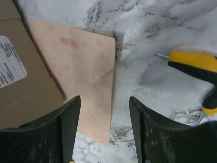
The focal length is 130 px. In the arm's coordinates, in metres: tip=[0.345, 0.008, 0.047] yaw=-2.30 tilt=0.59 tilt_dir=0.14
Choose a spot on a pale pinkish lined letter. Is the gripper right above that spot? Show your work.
Pale pinkish lined letter: at (84, 78)
Going straight down, the gripper lands at: (116, 86)
Offset right in the image ~ -0.051 m
Offset up in the image ~ 0.001 m
Image right, in the arm's axes = (cos(yaw), sin(yaw)) = (cos(-2.30), sin(-2.30)) = (-0.666, -0.746)
Image up, in the arm's axes = (-sin(yaw), cos(yaw)) = (0.746, -0.666)
Move = offset right * image right + offset up * image up = -0.051 * (-0.666, -0.746) + 0.001 * (0.746, -0.666) = (0.035, 0.037) m
New position = tip + move = (0.345, 0.008) + (0.035, 0.037) = (0.380, 0.045) m
Distance to move = sqrt(0.035**2 + 0.037**2) = 0.051 m
Lined up (within 0.02 m)? 0.051 >= 0.02, so no
